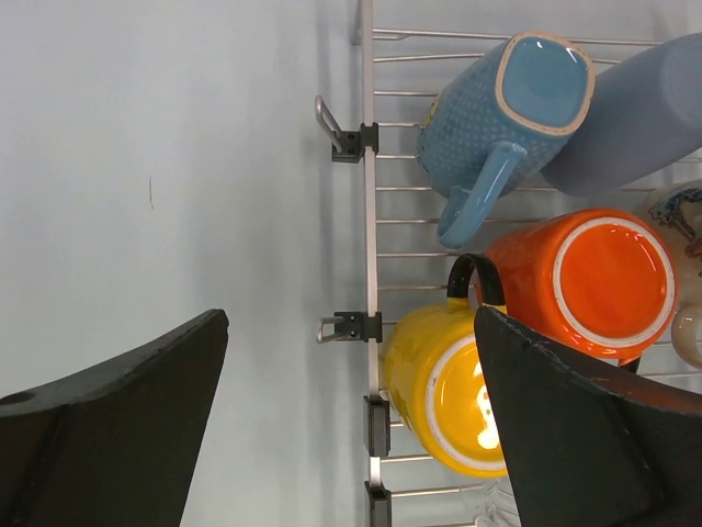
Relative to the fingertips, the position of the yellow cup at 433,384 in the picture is lower.
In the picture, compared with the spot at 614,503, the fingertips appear higher.
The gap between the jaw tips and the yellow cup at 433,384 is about 0.082 metres.
